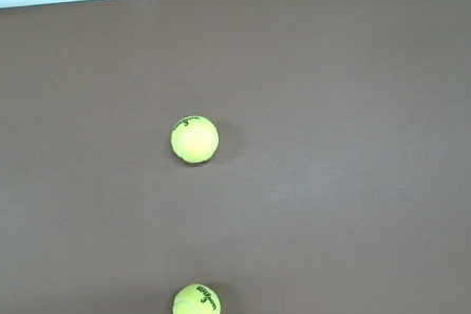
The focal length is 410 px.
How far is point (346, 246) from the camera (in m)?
0.625
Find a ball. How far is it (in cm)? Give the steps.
Position in the image: (196, 309)
Edge pixels: (173, 308), (220, 308)
Apparent size = 220 − 173 = 47 px
True size ≈ 6.5 cm
Depth = focal length × true size / apparent size = 410 × 6.5 / 47 = 56.7 cm
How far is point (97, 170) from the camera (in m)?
0.630
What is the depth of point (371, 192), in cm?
62.8
